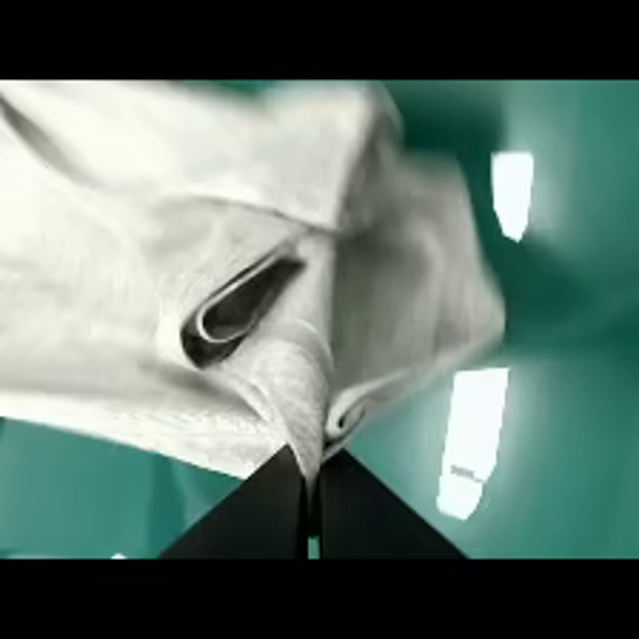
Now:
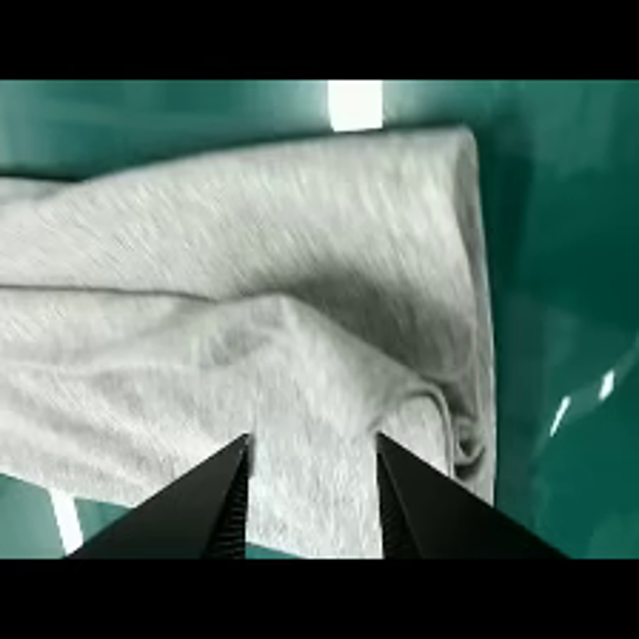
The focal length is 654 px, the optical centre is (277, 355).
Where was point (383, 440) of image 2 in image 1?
on the gripper
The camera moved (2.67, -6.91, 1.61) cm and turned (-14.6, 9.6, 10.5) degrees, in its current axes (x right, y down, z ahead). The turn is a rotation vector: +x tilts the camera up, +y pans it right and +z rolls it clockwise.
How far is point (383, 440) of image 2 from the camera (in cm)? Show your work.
In image 1: it moves with the camera, so can't triangulate
Depth by eye ≈ 16.1 cm
